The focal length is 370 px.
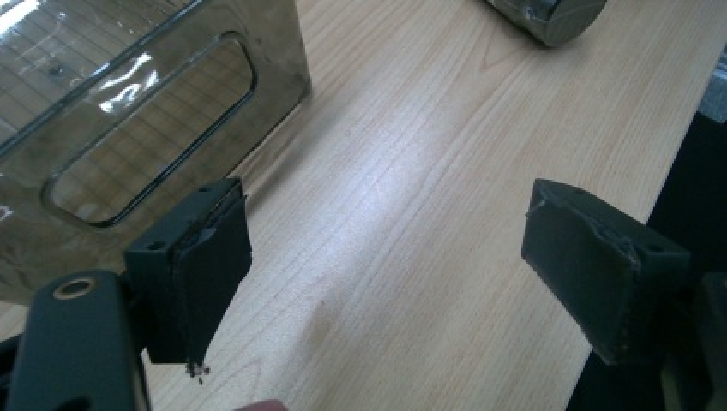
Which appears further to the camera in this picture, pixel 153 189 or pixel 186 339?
pixel 153 189

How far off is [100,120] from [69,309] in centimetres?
7.0

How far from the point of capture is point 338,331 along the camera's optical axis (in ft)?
0.487

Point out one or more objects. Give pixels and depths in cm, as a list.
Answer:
- smoky translucent bin (129,95): 11.3 cm

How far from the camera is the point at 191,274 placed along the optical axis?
7.5cm

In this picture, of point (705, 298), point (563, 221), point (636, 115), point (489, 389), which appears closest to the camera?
point (705, 298)

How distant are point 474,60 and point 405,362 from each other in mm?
161

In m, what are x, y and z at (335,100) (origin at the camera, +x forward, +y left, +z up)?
(0.197, 0.015, 0.056)

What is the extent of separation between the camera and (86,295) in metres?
0.066

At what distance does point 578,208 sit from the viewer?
84mm

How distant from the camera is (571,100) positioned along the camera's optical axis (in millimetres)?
193

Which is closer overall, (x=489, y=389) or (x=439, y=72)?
(x=489, y=389)

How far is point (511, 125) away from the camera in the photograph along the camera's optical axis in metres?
0.187

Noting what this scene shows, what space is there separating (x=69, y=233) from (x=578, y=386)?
0.188m

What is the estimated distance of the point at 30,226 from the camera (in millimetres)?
110

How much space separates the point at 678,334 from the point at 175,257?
93 mm

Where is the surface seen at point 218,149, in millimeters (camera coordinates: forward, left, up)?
(161, 63, 24)

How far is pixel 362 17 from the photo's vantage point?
22.2cm
